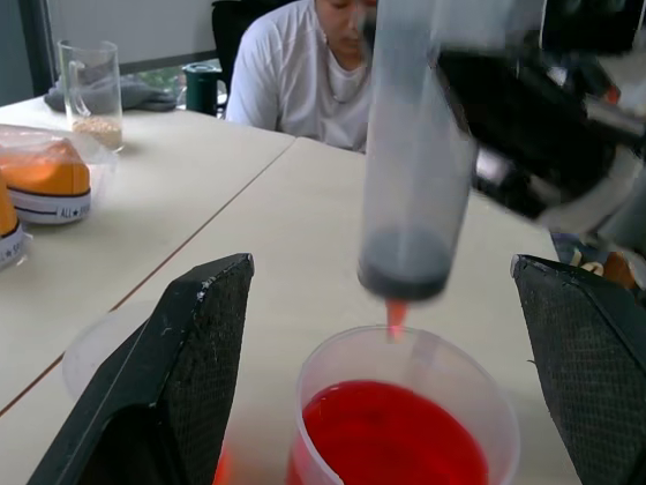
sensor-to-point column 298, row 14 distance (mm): 926
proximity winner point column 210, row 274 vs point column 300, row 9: point column 210, row 274
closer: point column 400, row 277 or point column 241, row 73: point column 400, row 277
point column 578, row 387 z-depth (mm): 73
